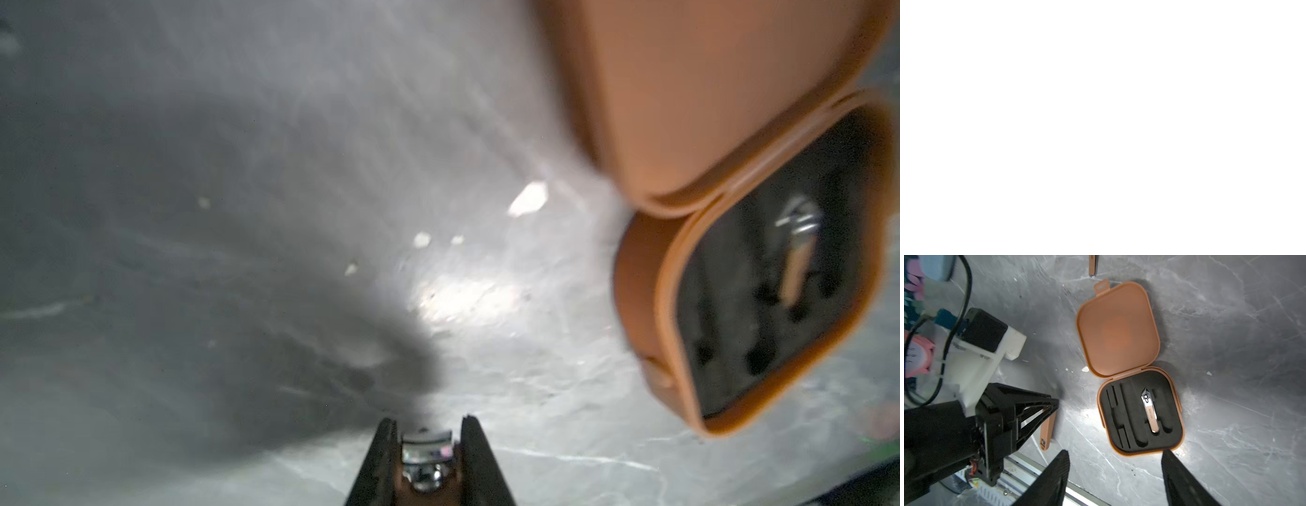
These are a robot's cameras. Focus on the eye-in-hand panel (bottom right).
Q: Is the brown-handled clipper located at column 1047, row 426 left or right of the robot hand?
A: left
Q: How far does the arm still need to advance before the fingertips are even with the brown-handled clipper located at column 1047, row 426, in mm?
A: 116
